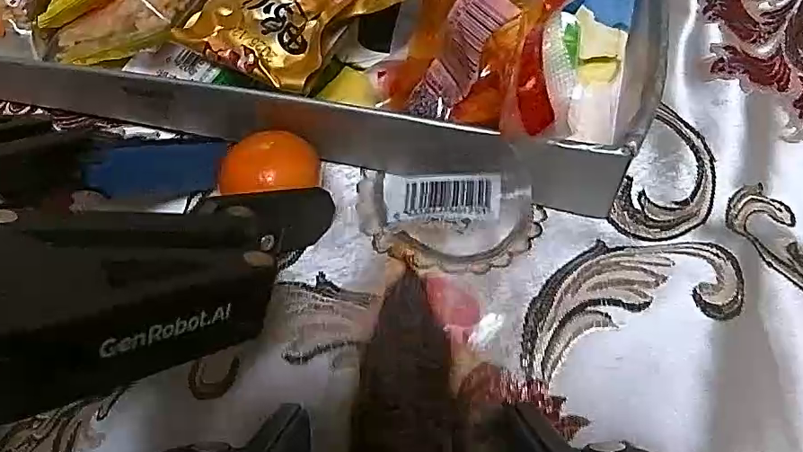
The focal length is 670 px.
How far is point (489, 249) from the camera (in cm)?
20.4
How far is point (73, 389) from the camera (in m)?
0.107
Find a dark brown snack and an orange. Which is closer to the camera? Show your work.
Dark brown snack: at (407, 419), depth ≈ 16.8 cm
Orange: at (272, 160), depth ≈ 21.0 cm
Compare the depths: 16.8 < 21.0
Answer: dark brown snack
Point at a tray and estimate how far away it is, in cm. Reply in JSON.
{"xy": [571, 176], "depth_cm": 20.5}
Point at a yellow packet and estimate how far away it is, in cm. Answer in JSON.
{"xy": [272, 26], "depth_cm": 22.4}
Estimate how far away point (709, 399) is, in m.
0.163
